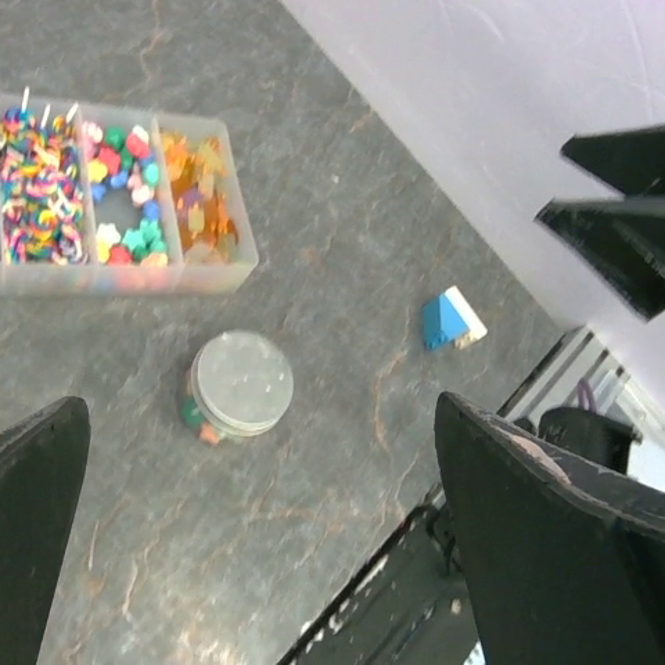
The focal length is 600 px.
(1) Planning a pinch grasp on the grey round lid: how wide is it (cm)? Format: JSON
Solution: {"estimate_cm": 8.3}
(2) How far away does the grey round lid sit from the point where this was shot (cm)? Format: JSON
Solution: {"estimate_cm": 48.2}
